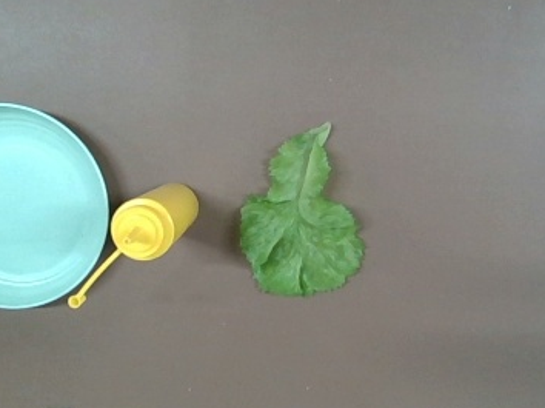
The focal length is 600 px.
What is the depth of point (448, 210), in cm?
58.2
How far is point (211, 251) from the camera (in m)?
0.59
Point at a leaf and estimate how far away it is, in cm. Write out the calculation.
Location: (302, 245)
Opposite edges: (277, 155), (315, 291)
Size in pixels = √((315 − 277)² + (291 − 155)²) = 141 px
True size ≈ 13.9 cm
Depth = focal length × true size / size in pixels = 600 × 13.9 / 141 = 59.1 cm
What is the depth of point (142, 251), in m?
0.44
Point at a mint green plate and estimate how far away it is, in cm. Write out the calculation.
Location: (5, 188)
Opposite edges: (6, 103), (6, 307)
Size in pixels = 307 − 103 = 204 px
True size ≈ 19.7 cm
Depth = focal length × true size / size in pixels = 600 × 19.7 / 204 = 57.9 cm
